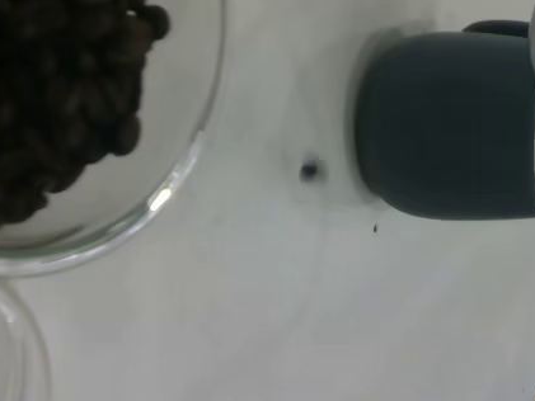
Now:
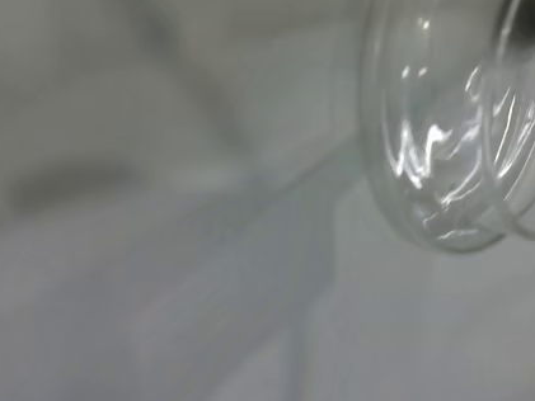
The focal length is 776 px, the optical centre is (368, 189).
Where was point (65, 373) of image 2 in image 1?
out of view
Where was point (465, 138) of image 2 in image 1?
out of view
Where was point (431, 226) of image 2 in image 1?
out of view
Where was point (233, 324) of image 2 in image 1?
out of view
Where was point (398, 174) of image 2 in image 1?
out of view
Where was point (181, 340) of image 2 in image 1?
out of view
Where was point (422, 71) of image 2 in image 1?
out of view
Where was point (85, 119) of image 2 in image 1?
out of view
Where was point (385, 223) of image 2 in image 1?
out of view
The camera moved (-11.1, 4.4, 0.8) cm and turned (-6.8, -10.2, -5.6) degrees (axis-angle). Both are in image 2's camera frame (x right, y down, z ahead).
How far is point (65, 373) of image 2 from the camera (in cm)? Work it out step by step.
Same point in image 1: out of view, so can't triangulate
Estimated depth: about 12.2 cm
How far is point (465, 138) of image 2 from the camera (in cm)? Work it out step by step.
Same point in image 1: out of view, so can't triangulate
Estimated depth: about 19.9 cm
